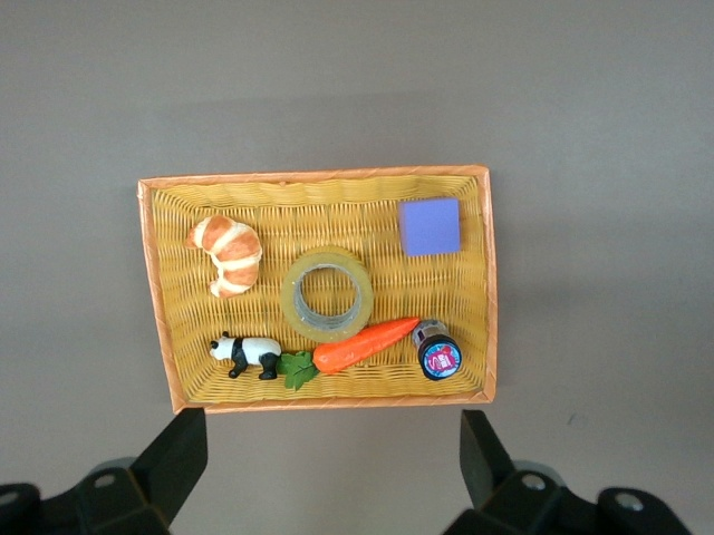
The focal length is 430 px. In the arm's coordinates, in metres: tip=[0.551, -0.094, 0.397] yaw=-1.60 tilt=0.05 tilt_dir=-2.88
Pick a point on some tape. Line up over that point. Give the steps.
Tape: pixel (318, 328)
Spot straight below the gripper: (348, 278)
Offset right in the picture: about -0.037 m
Offset up in the picture: about -0.054 m
Picture right, in the arm's axes = (cos(yaw), sin(yaw)) = (cos(-1.60), sin(-1.60)) = (-0.029, -1.000)
Picture up, in the arm's axes = (-sin(yaw), cos(yaw)) = (1.000, -0.029)
Move = offset right * picture right + offset up * picture up = -0.037 * (-0.029, -1.000) + (-0.054) * (1.000, -0.029) = (-0.053, 0.039) m
Goal = tip + move = (0.551, -0.094) + (-0.053, 0.039) = (0.498, -0.055) m
Length of the move = sqrt((-0.053)^2 + 0.039^2) = 0.066 m
Already lined up (within 0.02 m)? 0.066 >= 0.02, so no
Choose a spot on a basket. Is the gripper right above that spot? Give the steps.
Basket: pixel (298, 212)
Spot straight below the gripper: (348, 278)
Offset right in the picture: about -0.061 m
Offset up in the picture: about 0.086 m
Picture right, in the arm's axes = (cos(yaw), sin(yaw)) = (cos(-1.60), sin(-1.60)) = (-0.029, -1.000)
Picture up, in the arm's axes = (-sin(yaw), cos(yaw)) = (1.000, -0.029)
Move = offset right * picture right + offset up * picture up = -0.061 * (-0.029, -1.000) + 0.086 * (1.000, -0.029) = (0.088, 0.059) m
Goal = tip + move = (0.551, -0.094) + (0.088, 0.059) = (0.639, -0.035) m
Length of the move = sqrt(0.088^2 + 0.059^2) = 0.106 m
Lined up (within 0.02 m)? 0.106 >= 0.02, so no
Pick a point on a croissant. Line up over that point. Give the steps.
Croissant: pixel (231, 244)
Spot straight below the gripper: (348, 278)
Offset right in the picture: about -0.134 m
Offset up in the picture: about 0.051 m
Picture right, in the arm's axes = (cos(yaw), sin(yaw)) = (cos(-1.60), sin(-1.60)) = (-0.029, -1.000)
Picture up, in the arm's axes = (-sin(yaw), cos(yaw)) = (1.000, -0.029)
Move = offset right * picture right + offset up * picture up = -0.134 * (-0.029, -1.000) + 0.051 * (1.000, -0.029) = (0.055, 0.133) m
Goal = tip + move = (0.551, -0.094) + (0.055, 0.133) = (0.606, 0.039) m
Length of the move = sqrt(0.055^2 + 0.133^2) = 0.144 m
Already lined up (within 0.02 m)? 0.144 >= 0.02, so no
